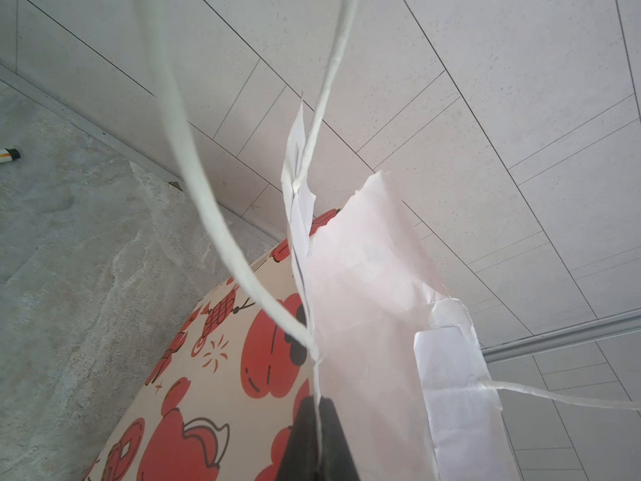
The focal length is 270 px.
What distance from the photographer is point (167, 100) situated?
0.340 metres

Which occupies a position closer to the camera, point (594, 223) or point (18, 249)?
point (18, 249)

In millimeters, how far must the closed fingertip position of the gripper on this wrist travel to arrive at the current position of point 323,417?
20

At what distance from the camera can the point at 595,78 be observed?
0.319m

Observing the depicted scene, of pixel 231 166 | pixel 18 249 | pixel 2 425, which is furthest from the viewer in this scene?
pixel 231 166

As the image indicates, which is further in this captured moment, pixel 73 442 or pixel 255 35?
pixel 255 35

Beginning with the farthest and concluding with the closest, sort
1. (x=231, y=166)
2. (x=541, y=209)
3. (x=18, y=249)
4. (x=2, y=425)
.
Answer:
(x=541, y=209)
(x=231, y=166)
(x=18, y=249)
(x=2, y=425)

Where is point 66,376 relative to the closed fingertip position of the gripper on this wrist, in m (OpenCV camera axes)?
(-0.214, 0.053, 0.125)

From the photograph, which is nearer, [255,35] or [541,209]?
[255,35]

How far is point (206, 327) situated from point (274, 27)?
293 millimetres

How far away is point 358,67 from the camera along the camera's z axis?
32.0 cm

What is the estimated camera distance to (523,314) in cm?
68.8

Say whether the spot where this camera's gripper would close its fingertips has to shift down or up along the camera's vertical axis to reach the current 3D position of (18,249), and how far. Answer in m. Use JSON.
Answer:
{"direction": "up", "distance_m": 0.049}

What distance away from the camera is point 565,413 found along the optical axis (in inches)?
25.70

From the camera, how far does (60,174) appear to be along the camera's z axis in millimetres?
287

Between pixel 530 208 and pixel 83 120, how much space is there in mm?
662

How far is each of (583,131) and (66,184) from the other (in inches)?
24.55

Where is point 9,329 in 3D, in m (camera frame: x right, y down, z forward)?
(-0.255, 0.067, 0.206)

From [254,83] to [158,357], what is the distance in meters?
0.311

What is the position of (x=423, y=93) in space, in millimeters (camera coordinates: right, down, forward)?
(124, -165, 338)

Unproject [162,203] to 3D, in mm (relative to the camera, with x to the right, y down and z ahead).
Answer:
(-213, -45, 357)

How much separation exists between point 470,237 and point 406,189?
176 millimetres

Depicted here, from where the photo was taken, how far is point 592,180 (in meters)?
0.410

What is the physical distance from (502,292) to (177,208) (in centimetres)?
69.0

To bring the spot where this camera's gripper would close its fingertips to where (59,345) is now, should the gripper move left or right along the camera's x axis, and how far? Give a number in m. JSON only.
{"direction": "left", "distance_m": 0.225}

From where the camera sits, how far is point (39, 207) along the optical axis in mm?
260

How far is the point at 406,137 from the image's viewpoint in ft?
1.236
